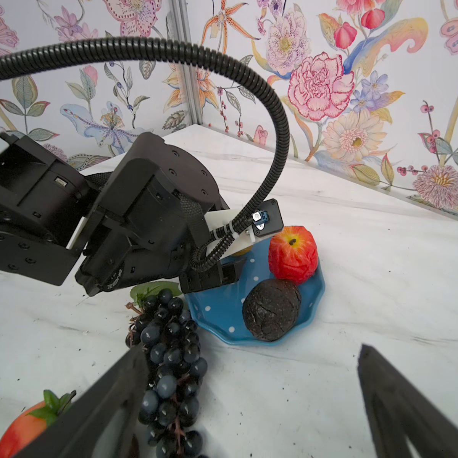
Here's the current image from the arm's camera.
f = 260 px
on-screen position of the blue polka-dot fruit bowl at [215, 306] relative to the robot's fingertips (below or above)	above
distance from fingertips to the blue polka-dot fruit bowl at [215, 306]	0.259 meters
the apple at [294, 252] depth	0.322 meters
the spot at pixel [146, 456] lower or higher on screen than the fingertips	lower
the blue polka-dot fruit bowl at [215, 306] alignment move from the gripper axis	left 0.051 meters; down 0.162 meters
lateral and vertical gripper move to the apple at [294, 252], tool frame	right 0.052 meters; down 0.090 meters
